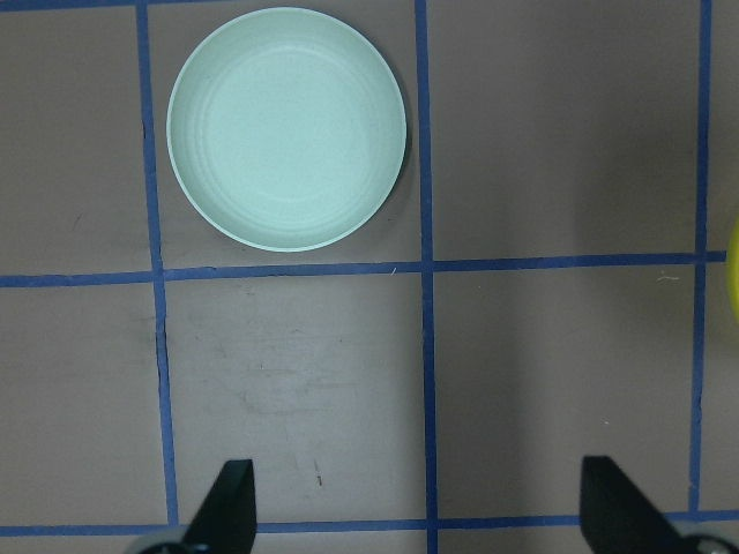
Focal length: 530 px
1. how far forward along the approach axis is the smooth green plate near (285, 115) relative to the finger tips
0.324 meters
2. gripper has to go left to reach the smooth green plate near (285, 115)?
yes
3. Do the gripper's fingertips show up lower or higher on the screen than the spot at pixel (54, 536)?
higher
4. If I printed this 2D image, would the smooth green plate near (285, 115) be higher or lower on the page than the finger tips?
higher
